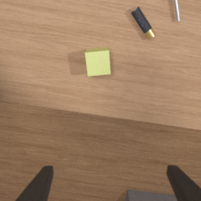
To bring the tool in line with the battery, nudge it right.
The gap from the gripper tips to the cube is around 23.4 centimetres.
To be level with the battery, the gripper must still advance 25.4 centimetres.
